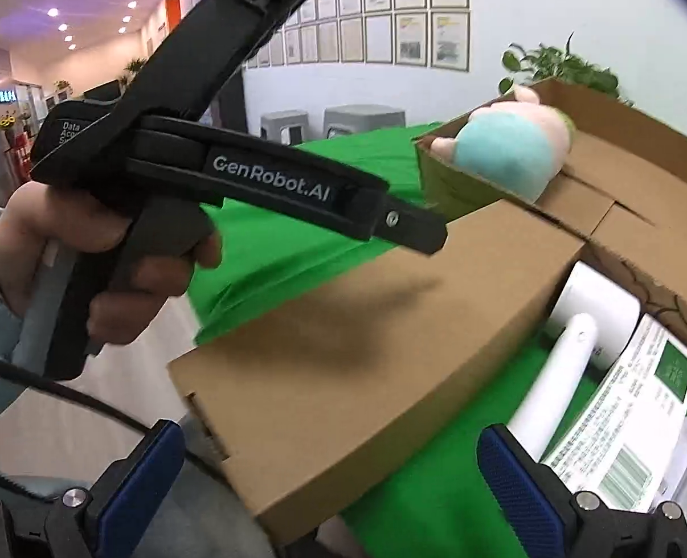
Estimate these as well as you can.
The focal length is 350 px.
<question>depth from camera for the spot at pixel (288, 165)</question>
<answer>4.0 inches or so.</answer>
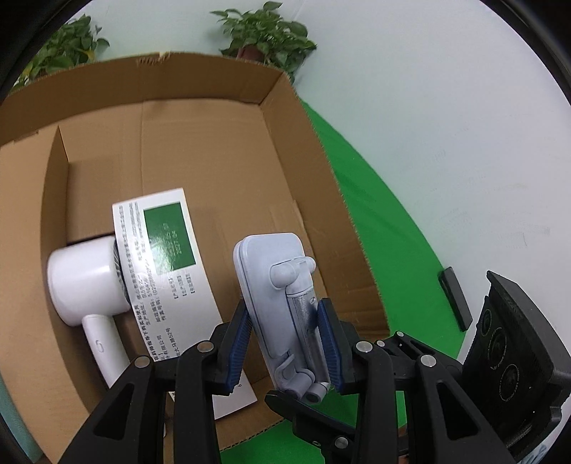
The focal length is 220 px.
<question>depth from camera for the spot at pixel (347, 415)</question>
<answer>7.9 inches or so.</answer>
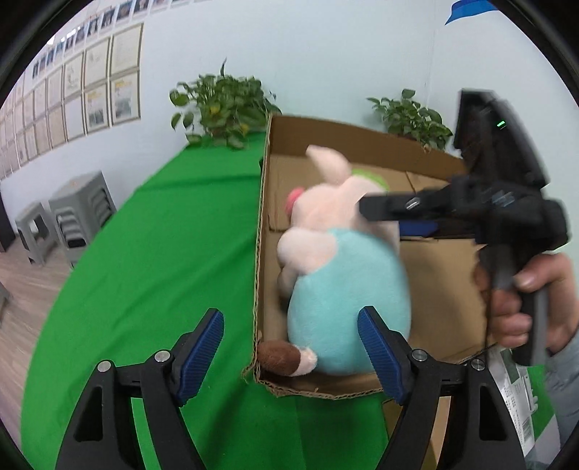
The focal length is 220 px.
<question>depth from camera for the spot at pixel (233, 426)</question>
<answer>4.6 inches or so.</answer>
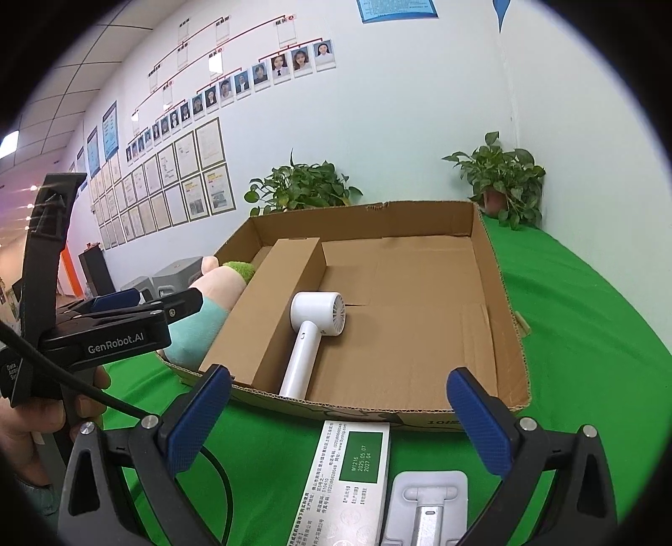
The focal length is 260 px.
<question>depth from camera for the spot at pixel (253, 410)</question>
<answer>10.7 inches or so.</answer>
